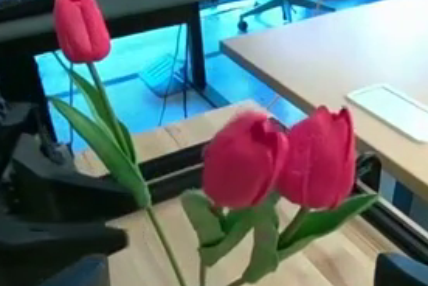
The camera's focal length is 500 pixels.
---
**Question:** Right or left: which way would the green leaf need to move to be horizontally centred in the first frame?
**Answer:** left

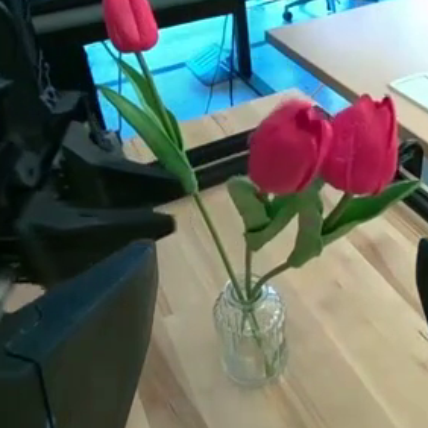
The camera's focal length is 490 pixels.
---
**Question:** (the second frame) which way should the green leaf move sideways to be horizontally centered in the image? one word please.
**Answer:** left

